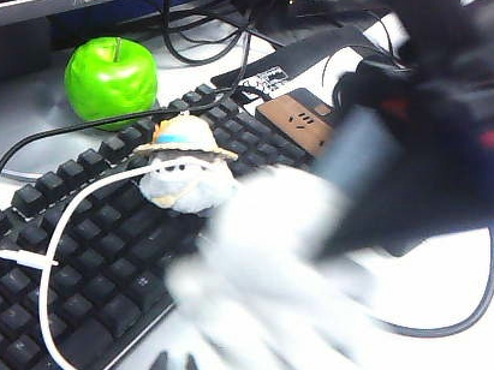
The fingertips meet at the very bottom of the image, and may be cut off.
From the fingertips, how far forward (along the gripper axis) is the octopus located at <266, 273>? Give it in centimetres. About 8.6 centimetres
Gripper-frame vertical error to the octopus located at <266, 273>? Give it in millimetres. Down 58 millimetres
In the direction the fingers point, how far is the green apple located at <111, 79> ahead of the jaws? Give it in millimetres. About 359 millimetres
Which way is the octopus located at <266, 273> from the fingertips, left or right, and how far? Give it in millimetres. Right 22 millimetres
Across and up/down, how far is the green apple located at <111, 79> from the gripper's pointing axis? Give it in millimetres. Left 93 millimetres / down 95 millimetres
